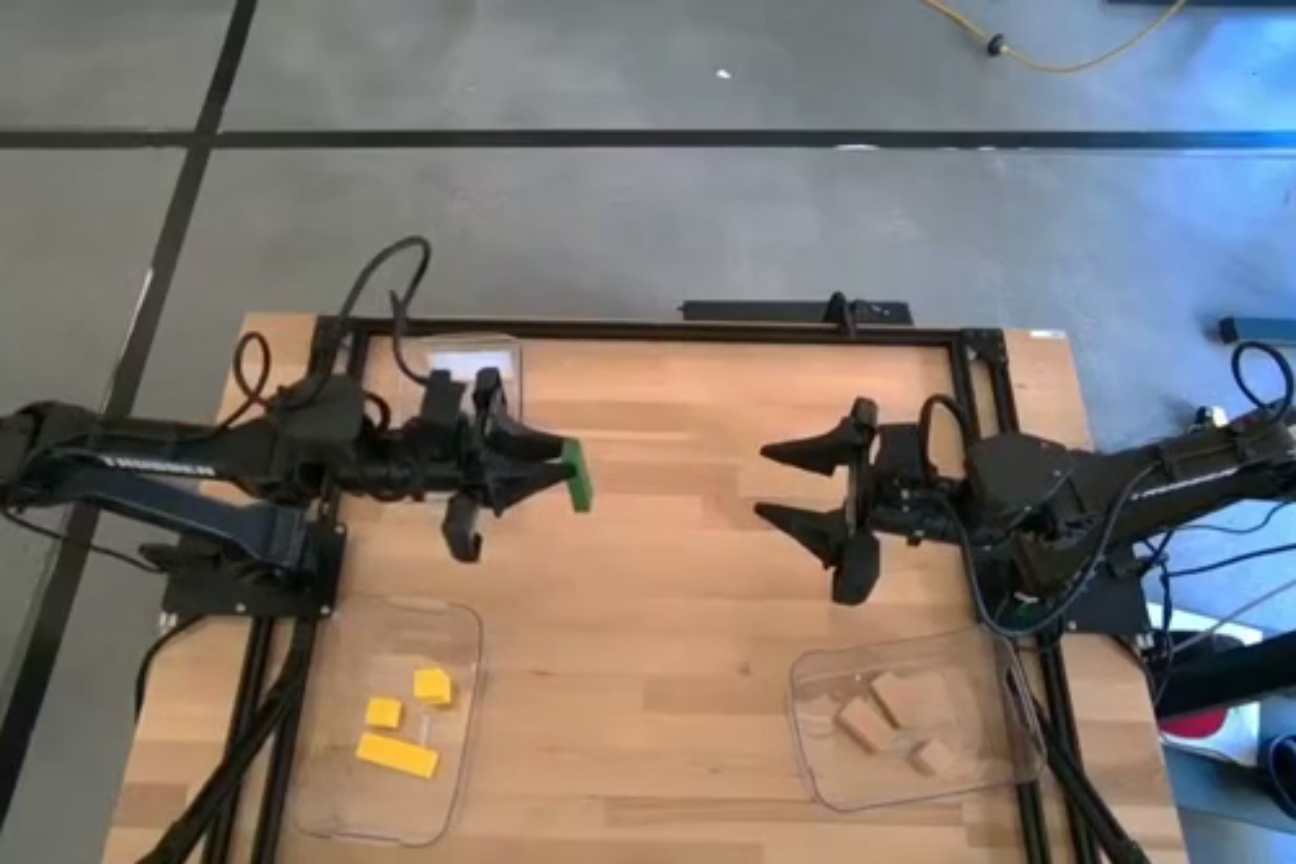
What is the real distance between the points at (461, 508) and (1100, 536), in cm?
66.8
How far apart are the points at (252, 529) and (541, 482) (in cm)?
39.5
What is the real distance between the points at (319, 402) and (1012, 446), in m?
0.53
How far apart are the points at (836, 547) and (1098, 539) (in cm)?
39.3
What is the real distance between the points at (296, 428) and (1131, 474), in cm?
67.6
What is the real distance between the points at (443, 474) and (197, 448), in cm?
21.2
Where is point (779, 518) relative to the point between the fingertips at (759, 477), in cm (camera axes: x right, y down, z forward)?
1.4, 3.4, -2.6
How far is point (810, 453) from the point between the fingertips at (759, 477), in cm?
5.5
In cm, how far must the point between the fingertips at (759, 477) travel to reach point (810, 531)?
6.5
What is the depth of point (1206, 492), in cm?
79.0
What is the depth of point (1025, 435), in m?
0.62
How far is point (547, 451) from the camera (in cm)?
71.7
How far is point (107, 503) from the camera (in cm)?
78.4
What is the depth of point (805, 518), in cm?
67.8
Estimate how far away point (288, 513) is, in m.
0.93
